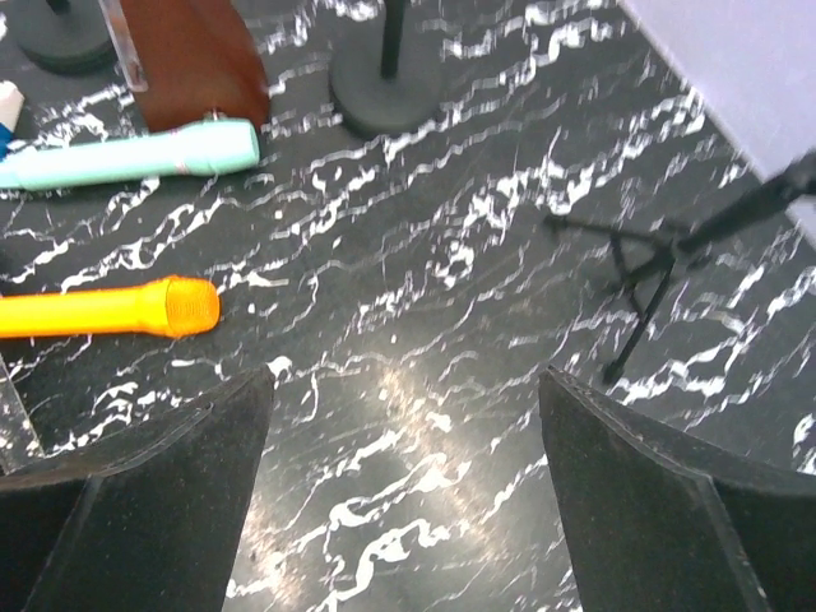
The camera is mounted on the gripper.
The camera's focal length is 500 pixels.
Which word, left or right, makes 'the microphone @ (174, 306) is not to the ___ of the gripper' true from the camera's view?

right

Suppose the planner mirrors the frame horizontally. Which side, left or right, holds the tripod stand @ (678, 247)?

left

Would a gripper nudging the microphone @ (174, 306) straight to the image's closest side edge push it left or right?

left

